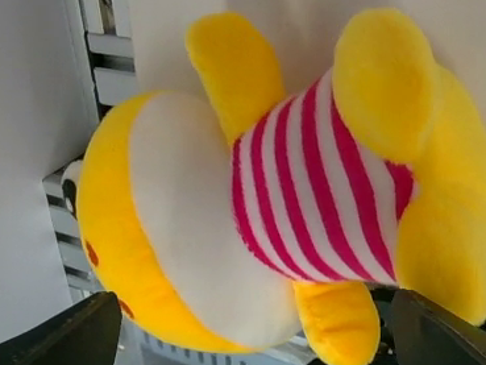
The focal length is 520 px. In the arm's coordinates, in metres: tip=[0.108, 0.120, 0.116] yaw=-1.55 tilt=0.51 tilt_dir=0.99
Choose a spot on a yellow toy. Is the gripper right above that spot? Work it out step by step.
Yellow toy: pixel (241, 216)
Going straight down, the gripper lands at: (300, 238)
Error right in the picture ≈ -0.024 m
Error up in the picture ≈ 0.000 m
Picture right, in the arm's axes = (cos(yaw), sin(yaw)) = (cos(-1.55), sin(-1.55)) = (0.021, -1.000)
Picture up, in the arm's axes = (-sin(yaw), cos(yaw)) = (1.000, 0.021)
Move = error right * picture right + error up * picture up = -0.024 * (0.021, -1.000) + 0.000 * (1.000, 0.021) = (-0.001, 0.024) m
Target = tip + move = (0.108, 0.120) + (-0.001, 0.024) = (0.107, 0.144) m
Distance to move = sqrt((-0.001)^2 + 0.024^2) = 0.024 m
Lined up (within 0.02 m)? 0.024 >= 0.02, so no
